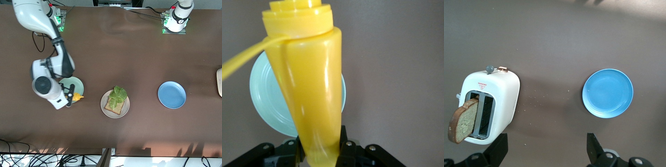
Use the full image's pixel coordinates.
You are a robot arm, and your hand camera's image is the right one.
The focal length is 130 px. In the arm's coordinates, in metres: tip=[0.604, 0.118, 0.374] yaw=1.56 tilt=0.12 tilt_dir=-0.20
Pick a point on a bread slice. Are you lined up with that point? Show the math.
Bread slice: at (463, 120)
Spot straight below the gripper: (555, 80)
Offset right in the picture ≈ -0.233 m
Offset up in the picture ≈ -0.061 m
Picture right, in the arm's axes = (cos(yaw), sin(yaw)) = (cos(1.56), sin(1.56)) = (0.011, 1.000)
Picture up, in the arm's axes = (-sin(yaw), cos(yaw)) = (-1.000, 0.011)
Move = offset right × picture right + offset up × picture up = -0.233 × (0.011, 1.000) + (-0.061) × (-1.000, 0.011) = (0.058, -0.234) m
New position = tip + move = (0.604, 0.118) + (0.058, -0.234) = (0.662, -0.116) m
Length of the move = √(0.058² + (-0.234)²) = 0.241 m
Lined up (within 0.02 m)? 0.241 ≥ 0.02, so no
